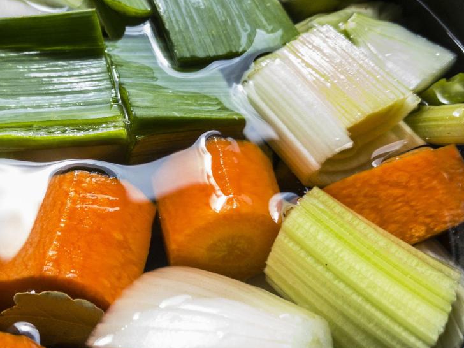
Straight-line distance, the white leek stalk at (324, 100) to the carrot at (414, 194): 0.032 metres.
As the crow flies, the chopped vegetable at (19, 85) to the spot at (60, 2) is 0.038 metres.
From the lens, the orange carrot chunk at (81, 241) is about 0.204 metres away.
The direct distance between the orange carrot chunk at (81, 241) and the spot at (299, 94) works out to 0.069 metres.
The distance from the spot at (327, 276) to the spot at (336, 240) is 0.009 metres.
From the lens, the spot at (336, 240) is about 0.199 metres away.
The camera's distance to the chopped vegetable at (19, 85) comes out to 0.225 metres.
